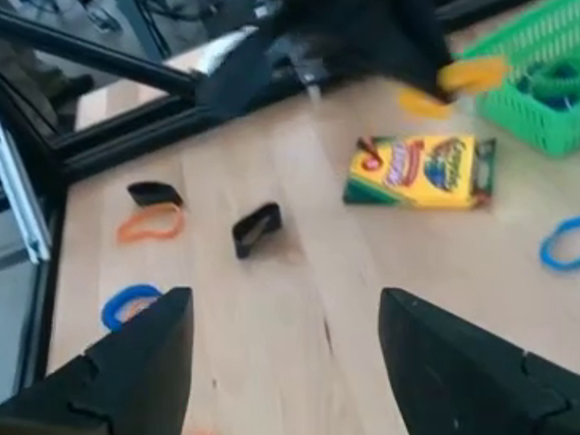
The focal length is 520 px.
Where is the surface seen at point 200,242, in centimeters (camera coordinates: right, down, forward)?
(-8.1, 2.2, 46.1)

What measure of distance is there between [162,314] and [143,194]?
437mm

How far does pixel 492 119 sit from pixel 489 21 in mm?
160

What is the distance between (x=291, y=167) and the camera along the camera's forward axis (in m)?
0.494

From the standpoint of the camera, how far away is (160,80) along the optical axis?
1.707 ft

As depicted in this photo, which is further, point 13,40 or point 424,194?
point 13,40

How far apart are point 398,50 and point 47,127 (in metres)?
0.444

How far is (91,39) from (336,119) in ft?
0.848

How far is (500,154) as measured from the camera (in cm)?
43.4

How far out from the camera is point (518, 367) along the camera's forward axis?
0.246 feet

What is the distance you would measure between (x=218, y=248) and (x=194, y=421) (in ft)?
0.495

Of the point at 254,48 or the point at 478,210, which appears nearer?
the point at 254,48

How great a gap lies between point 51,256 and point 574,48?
0.528 meters

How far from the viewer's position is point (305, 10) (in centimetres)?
24.0

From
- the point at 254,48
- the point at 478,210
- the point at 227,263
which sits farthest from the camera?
the point at 227,263

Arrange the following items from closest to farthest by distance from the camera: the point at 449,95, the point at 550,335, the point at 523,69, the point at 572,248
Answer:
the point at 449,95, the point at 550,335, the point at 572,248, the point at 523,69

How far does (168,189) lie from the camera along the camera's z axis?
0.498 metres

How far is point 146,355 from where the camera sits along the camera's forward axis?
2.78 inches

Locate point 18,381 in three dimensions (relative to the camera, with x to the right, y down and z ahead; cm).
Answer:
(-22.5, 13.6, 40.8)

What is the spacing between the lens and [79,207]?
54.7 cm

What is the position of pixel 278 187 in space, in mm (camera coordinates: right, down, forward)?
(-11, -27, 480)

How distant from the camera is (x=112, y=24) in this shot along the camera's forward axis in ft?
9.242
